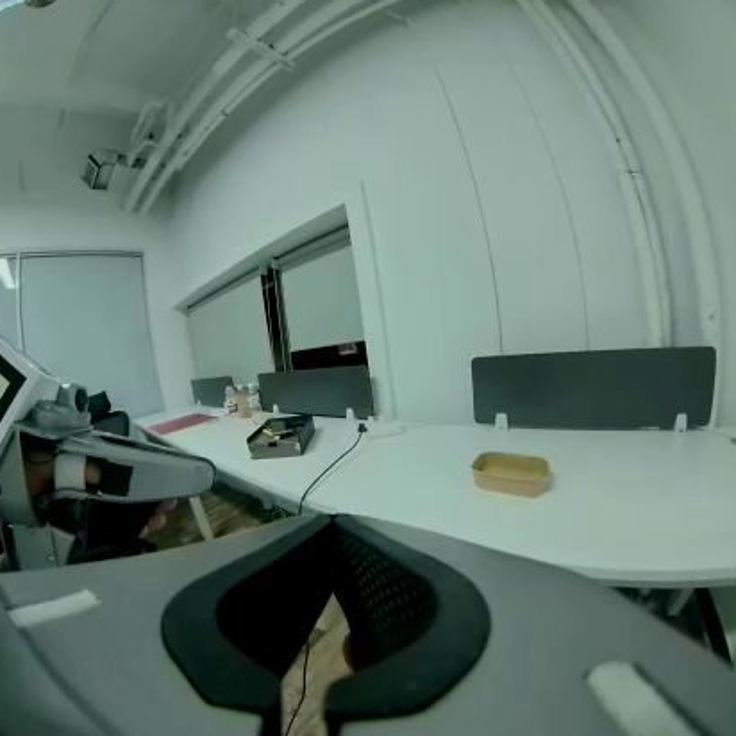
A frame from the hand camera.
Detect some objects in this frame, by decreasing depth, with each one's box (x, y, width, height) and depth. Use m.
1. dark gray desk divider: [191, 377, 43, 30], 2.173 m
2. dark gray desk divider: [259, 366, 116, 54], 1.336 m
3. black tray: [247, 416, 67, 43], 0.971 m
4. brown rectangular container: [472, 452, 80, 46], 0.572 m

